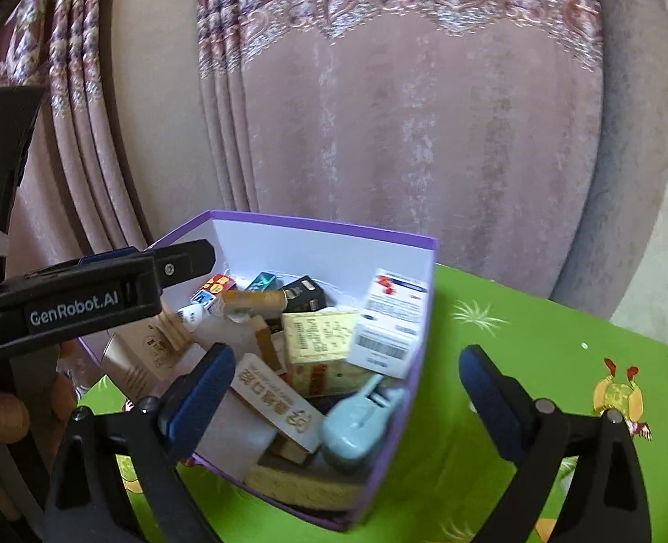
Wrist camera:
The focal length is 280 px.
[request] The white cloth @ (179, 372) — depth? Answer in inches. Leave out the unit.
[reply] not visible
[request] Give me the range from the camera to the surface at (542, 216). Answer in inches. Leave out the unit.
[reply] 18.1
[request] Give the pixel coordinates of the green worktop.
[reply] (527, 349)
